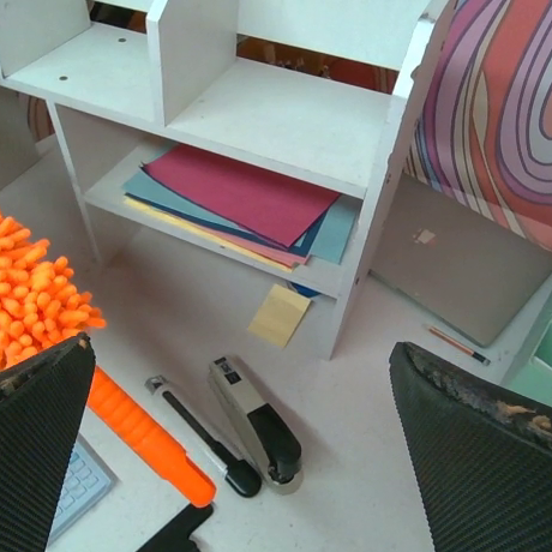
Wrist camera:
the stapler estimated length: 150 mm
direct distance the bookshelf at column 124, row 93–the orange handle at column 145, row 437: 319 mm
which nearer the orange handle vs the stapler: the orange handle
